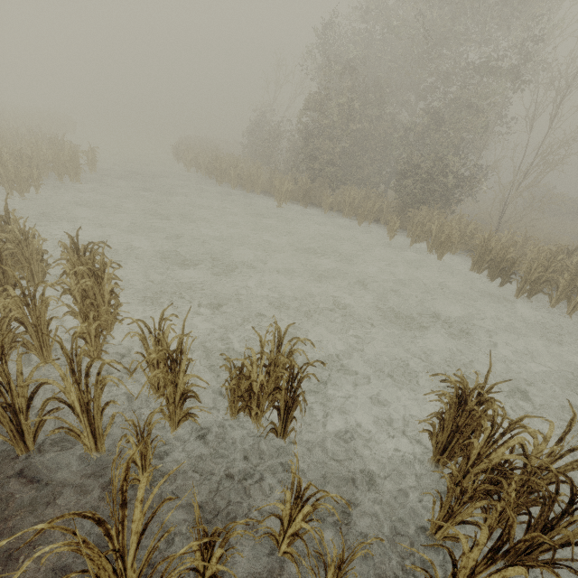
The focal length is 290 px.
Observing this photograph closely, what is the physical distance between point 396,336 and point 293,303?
9.50ft

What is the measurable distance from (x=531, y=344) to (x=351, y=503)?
7574 millimetres

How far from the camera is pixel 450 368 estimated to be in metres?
6.73

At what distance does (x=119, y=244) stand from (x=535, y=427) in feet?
40.1

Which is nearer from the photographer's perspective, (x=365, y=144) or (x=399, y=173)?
(x=399, y=173)

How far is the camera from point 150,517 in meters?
2.44

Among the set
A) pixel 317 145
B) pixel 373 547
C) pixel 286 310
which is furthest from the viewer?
pixel 317 145

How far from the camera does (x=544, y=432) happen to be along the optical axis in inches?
216

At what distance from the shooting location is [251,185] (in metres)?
20.1

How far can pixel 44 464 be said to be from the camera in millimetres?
3680

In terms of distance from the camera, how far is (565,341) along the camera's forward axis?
8641mm

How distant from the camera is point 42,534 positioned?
308 centimetres

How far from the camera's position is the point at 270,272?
32.5 feet

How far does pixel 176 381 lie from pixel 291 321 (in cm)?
399

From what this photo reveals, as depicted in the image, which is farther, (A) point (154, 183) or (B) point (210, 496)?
(A) point (154, 183)

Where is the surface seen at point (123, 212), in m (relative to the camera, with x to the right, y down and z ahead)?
(-7.37, -3.39, 12.85)

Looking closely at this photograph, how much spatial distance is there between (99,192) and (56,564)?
52.6 feet

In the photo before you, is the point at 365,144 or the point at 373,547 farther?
the point at 365,144

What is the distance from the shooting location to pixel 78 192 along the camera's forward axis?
14.2m

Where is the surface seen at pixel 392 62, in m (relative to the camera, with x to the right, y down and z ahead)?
(7.32, -16.01, 20.45)

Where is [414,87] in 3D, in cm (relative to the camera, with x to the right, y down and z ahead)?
(903, -1446, 2070)

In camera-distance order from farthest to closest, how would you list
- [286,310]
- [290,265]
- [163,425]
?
[290,265] > [286,310] > [163,425]
